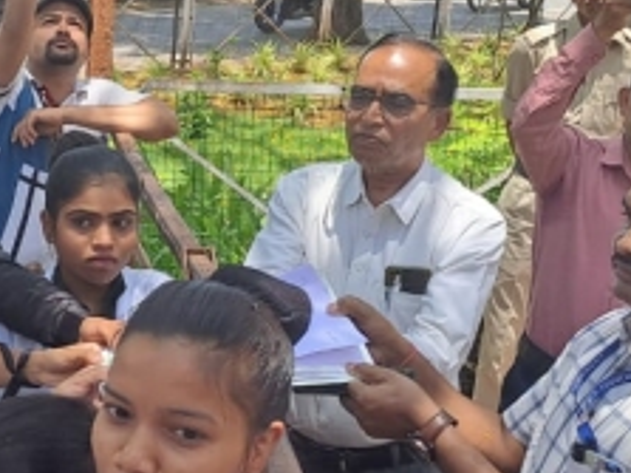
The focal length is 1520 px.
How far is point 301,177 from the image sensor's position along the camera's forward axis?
12.7 feet

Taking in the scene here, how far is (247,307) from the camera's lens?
6.44ft

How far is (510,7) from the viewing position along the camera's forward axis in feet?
89.0

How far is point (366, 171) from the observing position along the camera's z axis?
12.2ft

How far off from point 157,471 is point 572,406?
115cm

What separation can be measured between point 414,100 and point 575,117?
92.2 inches

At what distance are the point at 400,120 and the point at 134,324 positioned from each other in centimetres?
180

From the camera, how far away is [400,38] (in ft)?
12.4

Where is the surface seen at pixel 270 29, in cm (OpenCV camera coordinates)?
(-63, -275, 2070)

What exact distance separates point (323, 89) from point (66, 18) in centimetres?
330

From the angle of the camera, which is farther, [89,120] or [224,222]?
[224,222]

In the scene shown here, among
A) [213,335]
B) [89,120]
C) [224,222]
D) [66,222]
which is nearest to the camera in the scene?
[213,335]

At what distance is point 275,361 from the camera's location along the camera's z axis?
1968 mm

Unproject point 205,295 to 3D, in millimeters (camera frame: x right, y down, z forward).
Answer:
(-140, 75, 1936)

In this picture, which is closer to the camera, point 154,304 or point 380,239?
point 154,304

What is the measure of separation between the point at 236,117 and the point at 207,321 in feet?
31.0

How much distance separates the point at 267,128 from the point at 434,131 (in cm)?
687

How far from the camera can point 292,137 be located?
1019cm

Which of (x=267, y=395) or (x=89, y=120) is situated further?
(x=89, y=120)

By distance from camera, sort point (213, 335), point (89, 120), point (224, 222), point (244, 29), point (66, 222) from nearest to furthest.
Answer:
point (213, 335), point (66, 222), point (89, 120), point (224, 222), point (244, 29)

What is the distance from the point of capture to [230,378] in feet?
6.21

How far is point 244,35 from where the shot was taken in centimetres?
2089

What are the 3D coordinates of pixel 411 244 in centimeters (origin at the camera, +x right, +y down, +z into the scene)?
(22, 2, 364)
